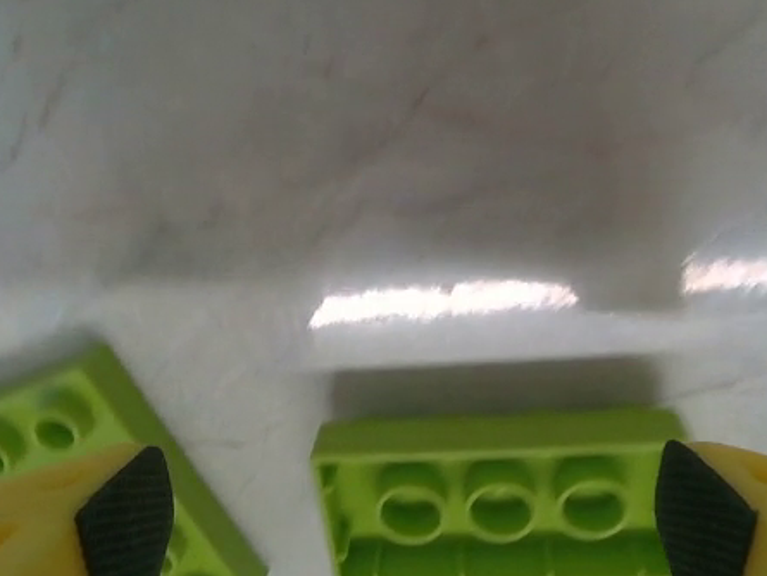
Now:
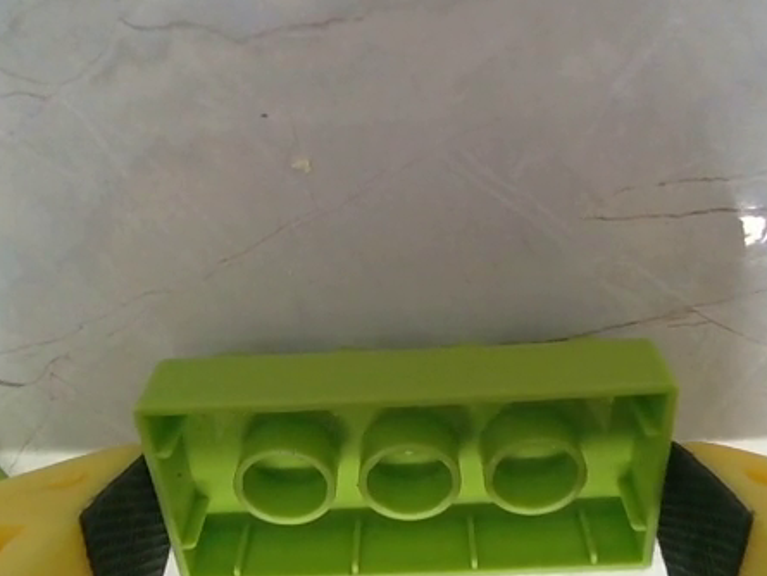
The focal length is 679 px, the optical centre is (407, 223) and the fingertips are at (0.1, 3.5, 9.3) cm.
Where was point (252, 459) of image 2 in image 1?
[387, 495]
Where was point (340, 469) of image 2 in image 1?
[449, 504]
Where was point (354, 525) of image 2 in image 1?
[459, 547]
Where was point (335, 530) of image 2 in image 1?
[445, 550]
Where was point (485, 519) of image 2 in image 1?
[559, 543]
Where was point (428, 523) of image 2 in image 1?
[515, 545]
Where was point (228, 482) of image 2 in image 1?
[369, 511]
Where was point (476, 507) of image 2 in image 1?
[552, 534]
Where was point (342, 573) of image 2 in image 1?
out of view
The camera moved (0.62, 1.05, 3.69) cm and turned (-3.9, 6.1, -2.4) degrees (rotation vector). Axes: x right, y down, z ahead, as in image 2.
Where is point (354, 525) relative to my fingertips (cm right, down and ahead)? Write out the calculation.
In image 1: (459, 547)
Lens distortion: small
Corrected for the turn = (459, 547) rotated by (3.9, -6.1, 2.4) degrees = (374, 492)
Parallax in y = 492 - 525 = -33 px
Pixels from centre = 492 - 223 = 269 px
Depth = (focal length · move down - pixels from centre · move ahead) / parallax = (679 · 1.05 - 269 · 3.69) / (-33) = (712.95 - 992.61) / (-33) = -279.66 / (-33) = 8.5 cm
Right of the camera = (x - centre x) · depth / focal length = (354 - 407) · 8.5 / 679 = -0.7 cm
Down from the camera = (y - centre y) · depth / focal length = (525 - 223) · 8.5 / 679 = 3.8 cm
From the fingertips = (right, down, depth) - fingertips = (-0.7, 3.8, 8.5) - (0.1, 3.5, 9.3) = (-0.8, 0.3, -0.8) cm
Between the fingers? yes
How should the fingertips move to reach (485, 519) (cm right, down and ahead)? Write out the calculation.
In image 1: (559, 543)
Lens distortion: small
Corrected for the turn = (559, 543) rotated by (3.9, -6.1, 2.4) degrees = (469, 488)
Parallax in y = 488 - 519 = -31 px
Pixels from centre = 488 - 223 = 265 px
Depth = (focal length · move down - pixels from centre · move ahead) / parallax = (679 · 1.05 - 265 · 3.69) / (-31) = (712.95 - 977.85) / (-31) = -264.9 / (-31) = 8.5 cm
Right of the camera = (x - centre x) · depth / focal length = (485 - 407) · 8.5 / 679 = 1.0 cm
Down from the camera = (y - centre y) · depth / focal length = (519 - 223) · 8.5 / 679 = 3.7 cm
From the fingertips = (right, down, depth) - fingertips = (1.0, 3.7, 8.5) - (0.1, 3.5, 9.3) = (0.9, 0.2, -0.8) cm
Between the fingers? yes
